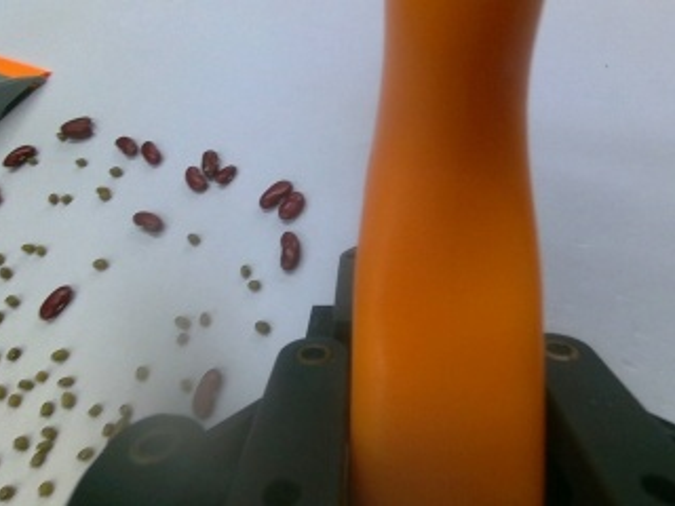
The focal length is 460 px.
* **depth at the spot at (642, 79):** 193 mm
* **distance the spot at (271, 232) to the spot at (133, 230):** 68 mm
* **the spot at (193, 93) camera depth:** 254 mm
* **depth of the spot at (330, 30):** 254 mm
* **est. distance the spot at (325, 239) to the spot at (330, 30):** 134 mm
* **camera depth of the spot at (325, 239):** 190 mm
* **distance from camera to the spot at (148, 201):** 223 mm
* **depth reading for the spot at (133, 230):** 216 mm
